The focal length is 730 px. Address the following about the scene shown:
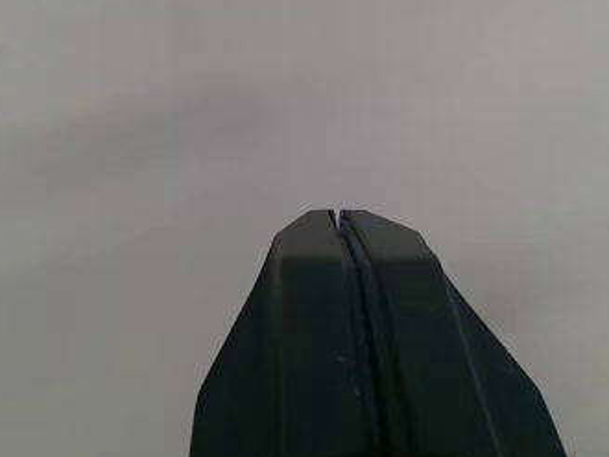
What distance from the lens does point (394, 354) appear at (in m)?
0.067

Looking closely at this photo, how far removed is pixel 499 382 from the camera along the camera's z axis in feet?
0.224

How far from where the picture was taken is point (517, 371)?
71 millimetres

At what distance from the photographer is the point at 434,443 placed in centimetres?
6.0

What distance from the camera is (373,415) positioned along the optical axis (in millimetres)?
64

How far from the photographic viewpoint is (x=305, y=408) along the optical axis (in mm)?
63

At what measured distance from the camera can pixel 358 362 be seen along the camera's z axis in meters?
0.067

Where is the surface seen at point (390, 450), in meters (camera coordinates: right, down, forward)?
(0.007, 0.018, 0.061)

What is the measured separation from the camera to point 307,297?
73 mm

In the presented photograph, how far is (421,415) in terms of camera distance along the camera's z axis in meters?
0.062
